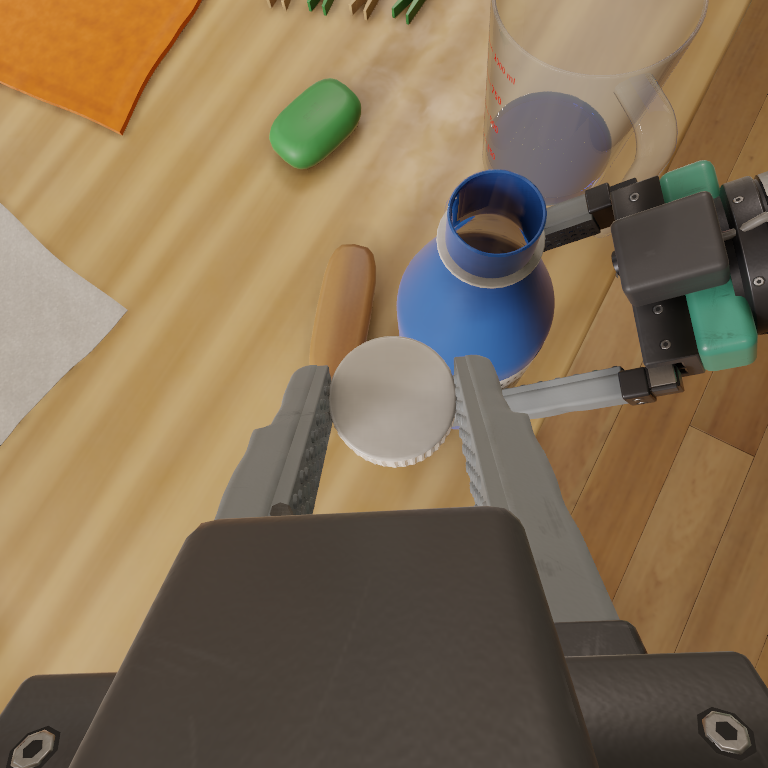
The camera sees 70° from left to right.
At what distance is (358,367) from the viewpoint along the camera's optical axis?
16.1 cm

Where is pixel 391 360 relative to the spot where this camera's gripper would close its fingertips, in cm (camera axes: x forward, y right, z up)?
(-0.8, 0.0, 0.7)

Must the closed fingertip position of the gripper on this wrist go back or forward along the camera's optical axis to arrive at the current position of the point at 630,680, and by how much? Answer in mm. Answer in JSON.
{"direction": "back", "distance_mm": 112}

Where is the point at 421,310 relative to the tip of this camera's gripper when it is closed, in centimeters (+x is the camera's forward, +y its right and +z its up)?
(5.7, 1.3, 3.1)

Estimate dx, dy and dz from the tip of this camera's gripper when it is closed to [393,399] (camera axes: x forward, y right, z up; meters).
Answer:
(-0.011, 0.000, -0.004)

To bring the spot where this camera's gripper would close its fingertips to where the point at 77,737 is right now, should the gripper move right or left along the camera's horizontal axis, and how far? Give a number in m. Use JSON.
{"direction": "left", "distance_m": 0.034}

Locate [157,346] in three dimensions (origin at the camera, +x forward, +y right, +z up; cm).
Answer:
(43.2, -18.0, 3.0)

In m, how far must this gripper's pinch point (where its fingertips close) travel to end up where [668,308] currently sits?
0.127

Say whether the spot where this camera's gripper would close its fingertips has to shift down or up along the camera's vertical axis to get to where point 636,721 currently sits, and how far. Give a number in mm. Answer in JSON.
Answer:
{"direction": "down", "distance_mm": 32}

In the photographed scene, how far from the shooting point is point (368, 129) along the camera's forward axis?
1.533 feet

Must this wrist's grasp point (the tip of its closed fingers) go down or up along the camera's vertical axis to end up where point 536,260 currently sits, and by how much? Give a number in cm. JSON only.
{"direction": "up", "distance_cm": 4.3}

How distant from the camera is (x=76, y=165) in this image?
480 millimetres

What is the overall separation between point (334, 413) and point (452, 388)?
35 mm

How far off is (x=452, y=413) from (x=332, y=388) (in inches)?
1.41

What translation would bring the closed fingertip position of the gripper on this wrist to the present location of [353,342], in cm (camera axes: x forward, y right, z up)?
(21.8, -2.4, 3.0)

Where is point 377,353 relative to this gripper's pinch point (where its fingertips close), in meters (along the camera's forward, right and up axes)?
(-0.007, -0.005, 0.009)

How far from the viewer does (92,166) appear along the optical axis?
1.569ft

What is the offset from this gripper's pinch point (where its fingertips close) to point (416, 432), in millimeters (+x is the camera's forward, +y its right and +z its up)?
(-14, 7, -14)

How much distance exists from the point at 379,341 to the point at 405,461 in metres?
0.036

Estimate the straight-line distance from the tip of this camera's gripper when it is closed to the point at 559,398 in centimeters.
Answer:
11.2
